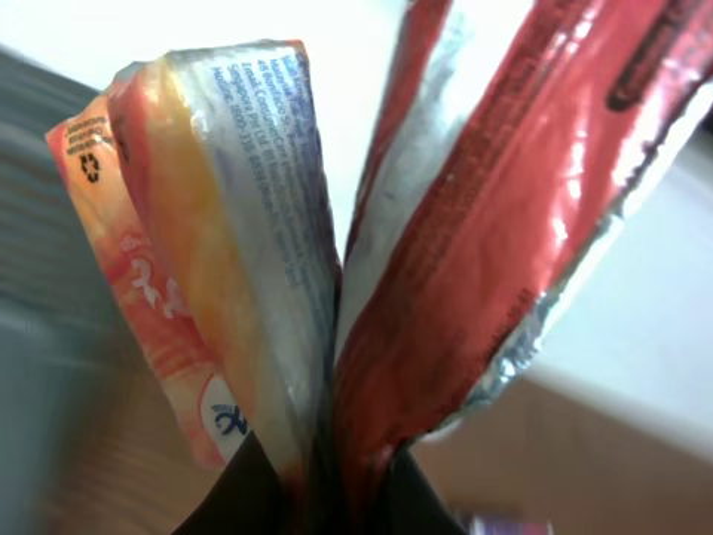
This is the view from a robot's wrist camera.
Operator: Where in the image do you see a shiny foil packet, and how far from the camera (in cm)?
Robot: x=487, y=253, 6.9 centimeters
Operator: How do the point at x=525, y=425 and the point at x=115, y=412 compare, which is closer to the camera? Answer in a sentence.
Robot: It's the point at x=115, y=412.
